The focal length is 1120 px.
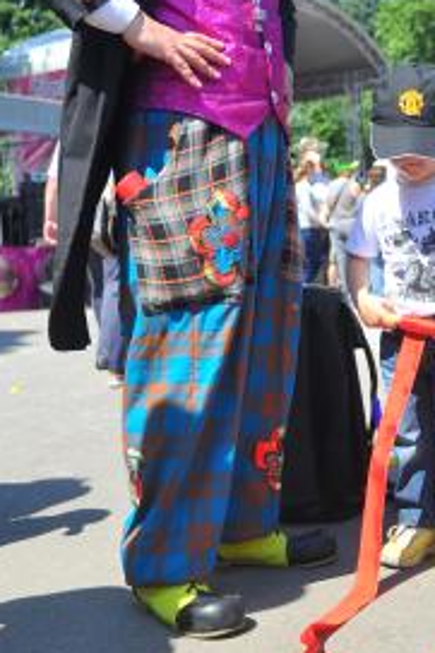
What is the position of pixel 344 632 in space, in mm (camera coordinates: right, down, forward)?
(339, 818, 2934)

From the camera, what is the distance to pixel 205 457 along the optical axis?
9.98 ft

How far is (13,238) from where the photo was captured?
20838mm

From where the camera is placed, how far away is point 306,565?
3.55 metres

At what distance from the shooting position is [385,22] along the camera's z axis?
2196 inches

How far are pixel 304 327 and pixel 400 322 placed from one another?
70 cm

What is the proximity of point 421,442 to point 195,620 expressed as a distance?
1.12m

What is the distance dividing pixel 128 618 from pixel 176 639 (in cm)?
24

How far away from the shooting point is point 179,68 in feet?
9.56

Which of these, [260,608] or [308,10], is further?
[308,10]

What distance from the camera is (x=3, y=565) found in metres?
3.75

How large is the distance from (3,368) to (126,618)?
240 inches

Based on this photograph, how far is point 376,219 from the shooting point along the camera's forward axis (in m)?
3.76

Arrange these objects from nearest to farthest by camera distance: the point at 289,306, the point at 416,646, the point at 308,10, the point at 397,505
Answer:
the point at 416,646, the point at 289,306, the point at 397,505, the point at 308,10

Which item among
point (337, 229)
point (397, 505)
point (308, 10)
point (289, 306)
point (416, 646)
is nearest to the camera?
point (416, 646)

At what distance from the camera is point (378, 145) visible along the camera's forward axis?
3636 millimetres

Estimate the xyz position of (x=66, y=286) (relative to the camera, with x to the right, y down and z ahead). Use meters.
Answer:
(-0.42, -0.11, 3.13)

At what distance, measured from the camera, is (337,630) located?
2.92 m

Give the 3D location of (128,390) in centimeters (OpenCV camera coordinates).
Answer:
(-24, 18, 308)

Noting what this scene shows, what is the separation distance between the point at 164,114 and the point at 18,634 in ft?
4.82

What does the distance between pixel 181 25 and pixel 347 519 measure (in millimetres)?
1941
